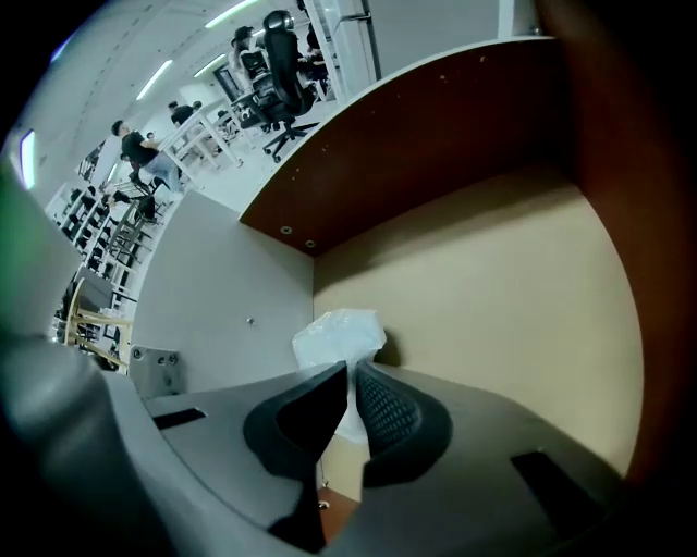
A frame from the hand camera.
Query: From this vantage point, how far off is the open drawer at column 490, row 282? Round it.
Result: 10 cm.
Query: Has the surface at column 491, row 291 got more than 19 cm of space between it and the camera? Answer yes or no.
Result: No.
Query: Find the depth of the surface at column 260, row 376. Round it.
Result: 12 cm.
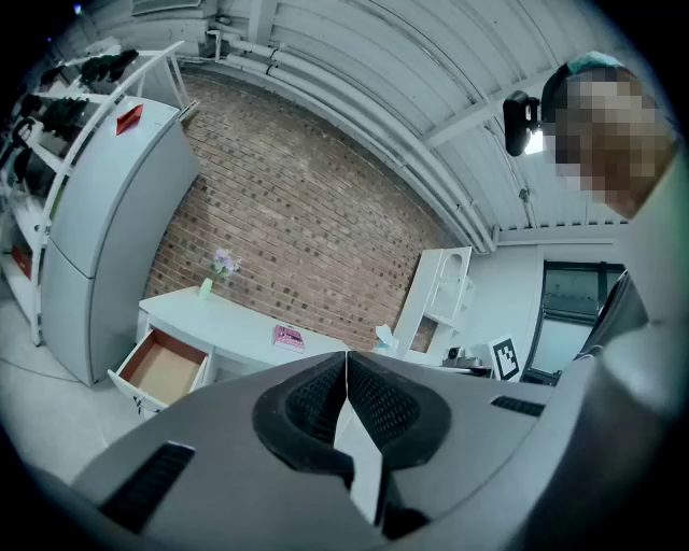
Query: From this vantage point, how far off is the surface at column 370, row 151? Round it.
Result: 155 cm.
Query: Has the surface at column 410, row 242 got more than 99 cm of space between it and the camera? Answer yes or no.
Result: Yes.
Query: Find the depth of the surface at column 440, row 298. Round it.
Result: 147 cm.
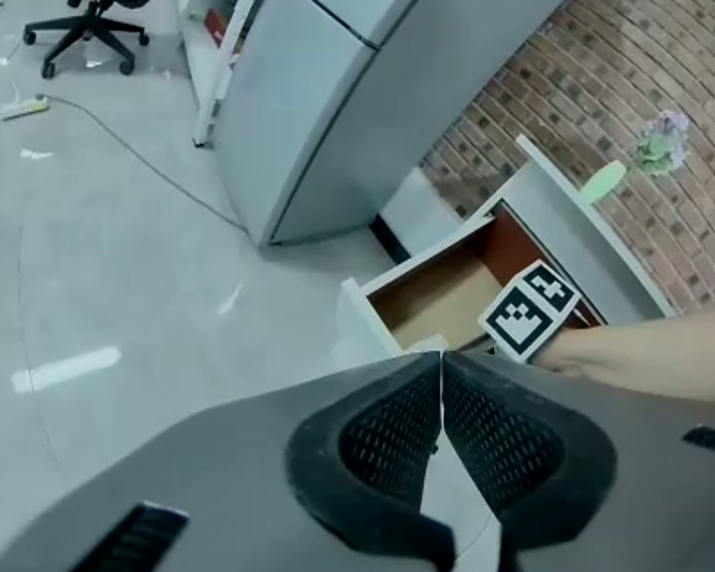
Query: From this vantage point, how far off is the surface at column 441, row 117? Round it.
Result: 77 cm.
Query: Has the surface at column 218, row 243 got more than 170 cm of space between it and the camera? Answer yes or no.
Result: No.
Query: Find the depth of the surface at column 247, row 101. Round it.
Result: 73 cm.
